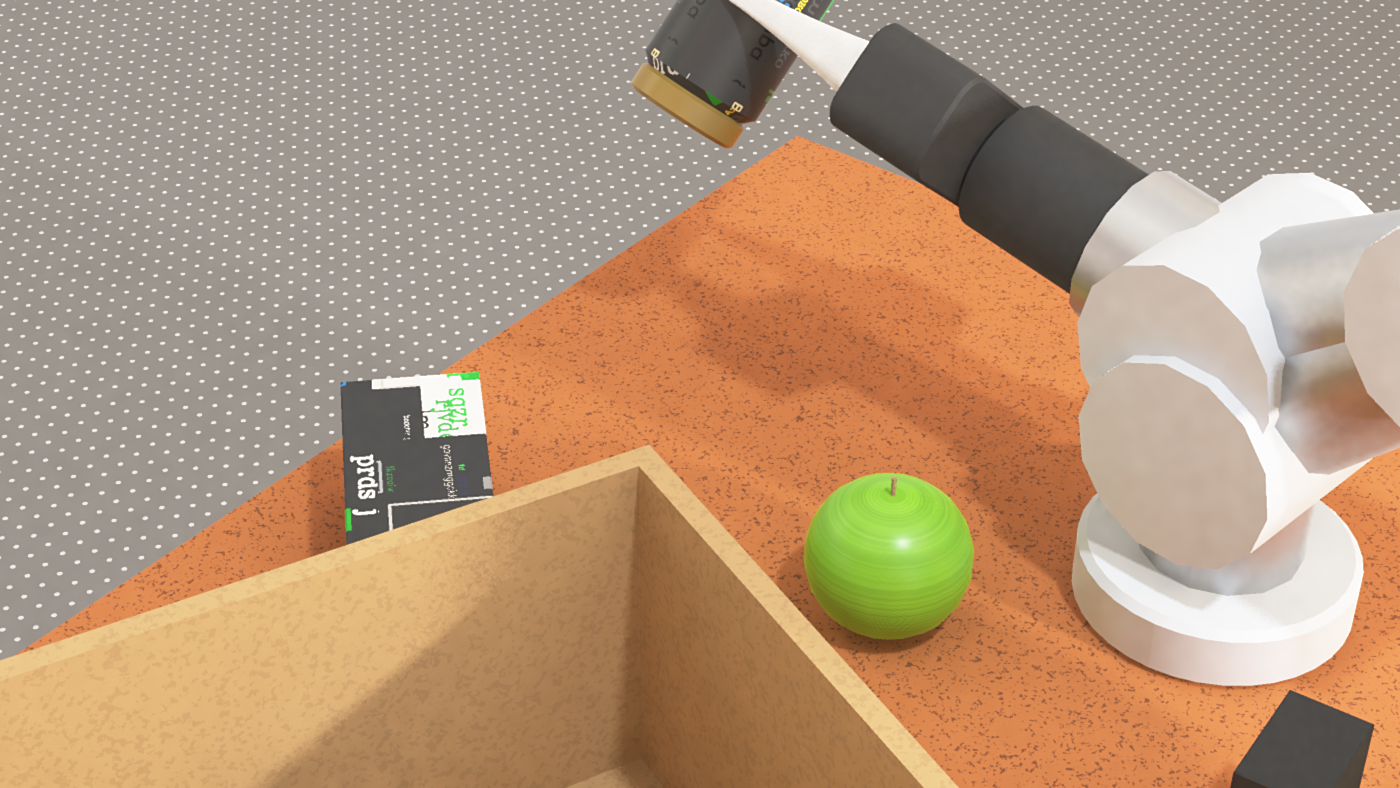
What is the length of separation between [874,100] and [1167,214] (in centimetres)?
14.5

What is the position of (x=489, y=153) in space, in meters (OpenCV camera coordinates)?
(-0.254, -0.290, 2.900)

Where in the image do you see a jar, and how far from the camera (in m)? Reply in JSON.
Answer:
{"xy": [717, 65], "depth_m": 1.218}

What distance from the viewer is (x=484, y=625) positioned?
0.993 m

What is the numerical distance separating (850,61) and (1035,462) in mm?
256

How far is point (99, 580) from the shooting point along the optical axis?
7.404 ft

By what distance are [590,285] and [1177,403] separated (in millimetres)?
441

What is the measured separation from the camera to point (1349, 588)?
113.9 cm

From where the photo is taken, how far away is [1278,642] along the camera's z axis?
3.659 ft

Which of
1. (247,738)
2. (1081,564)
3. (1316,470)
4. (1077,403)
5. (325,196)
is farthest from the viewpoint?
(325,196)

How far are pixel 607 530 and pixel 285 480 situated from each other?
31.0cm

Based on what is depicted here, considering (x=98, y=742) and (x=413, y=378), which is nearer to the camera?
(x=98, y=742)

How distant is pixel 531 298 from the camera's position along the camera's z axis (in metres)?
2.647

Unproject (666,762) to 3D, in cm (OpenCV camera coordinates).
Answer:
(-1.5, 16.2, 106.1)

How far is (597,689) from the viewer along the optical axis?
104.9 centimetres

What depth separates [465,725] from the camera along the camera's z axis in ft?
3.344

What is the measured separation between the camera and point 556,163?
9.455 ft

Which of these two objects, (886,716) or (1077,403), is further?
(1077,403)
